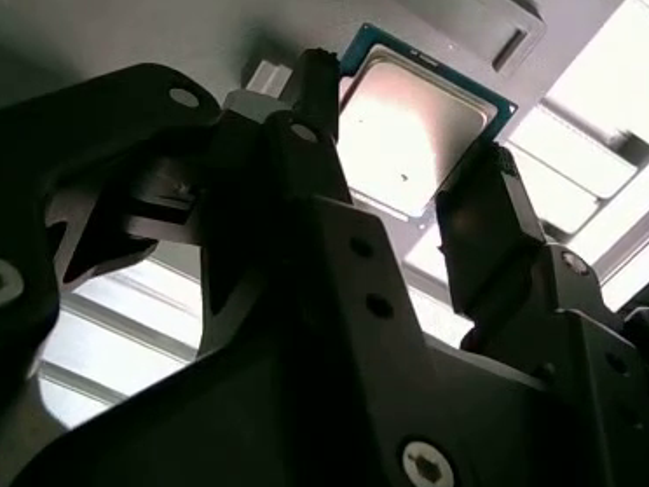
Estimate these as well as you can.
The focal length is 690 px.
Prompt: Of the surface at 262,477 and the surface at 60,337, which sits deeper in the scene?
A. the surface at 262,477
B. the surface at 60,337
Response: B. the surface at 60,337

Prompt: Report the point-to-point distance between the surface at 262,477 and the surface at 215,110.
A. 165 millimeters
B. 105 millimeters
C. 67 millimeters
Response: C. 67 millimeters

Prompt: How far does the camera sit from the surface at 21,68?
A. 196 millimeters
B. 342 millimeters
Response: A. 196 millimeters

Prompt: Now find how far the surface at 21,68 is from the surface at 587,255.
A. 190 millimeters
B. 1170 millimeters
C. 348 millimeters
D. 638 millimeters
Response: A. 190 millimeters

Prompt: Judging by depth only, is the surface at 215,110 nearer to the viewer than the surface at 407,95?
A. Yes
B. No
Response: A. Yes

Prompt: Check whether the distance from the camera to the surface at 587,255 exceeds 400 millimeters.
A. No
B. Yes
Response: A. No

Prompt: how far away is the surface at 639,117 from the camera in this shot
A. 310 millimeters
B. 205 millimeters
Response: B. 205 millimeters

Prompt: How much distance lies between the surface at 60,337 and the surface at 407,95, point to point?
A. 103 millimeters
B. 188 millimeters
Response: B. 188 millimeters

